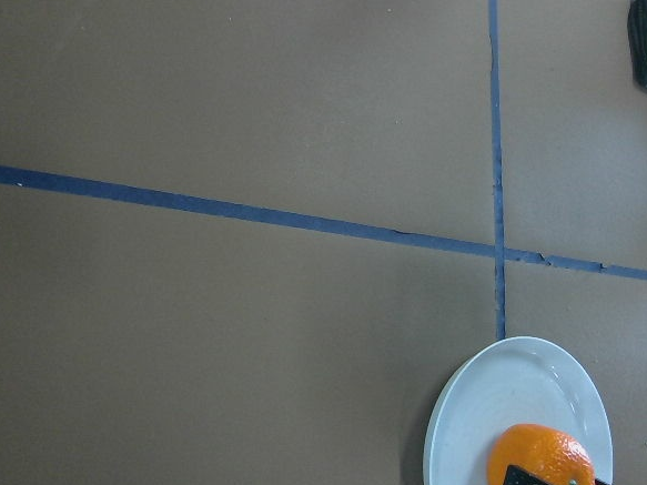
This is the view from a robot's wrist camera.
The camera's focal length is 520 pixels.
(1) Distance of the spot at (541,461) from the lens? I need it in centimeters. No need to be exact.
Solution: Estimated at 35 cm.
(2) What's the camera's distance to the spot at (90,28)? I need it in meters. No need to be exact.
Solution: 0.32 m, roughly.
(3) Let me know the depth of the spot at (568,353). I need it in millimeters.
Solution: Around 422 mm.
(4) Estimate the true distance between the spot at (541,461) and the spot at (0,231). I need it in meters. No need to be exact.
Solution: Around 0.37 m.
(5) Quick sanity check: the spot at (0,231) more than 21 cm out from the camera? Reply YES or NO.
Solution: YES
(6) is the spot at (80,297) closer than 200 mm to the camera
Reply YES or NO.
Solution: NO
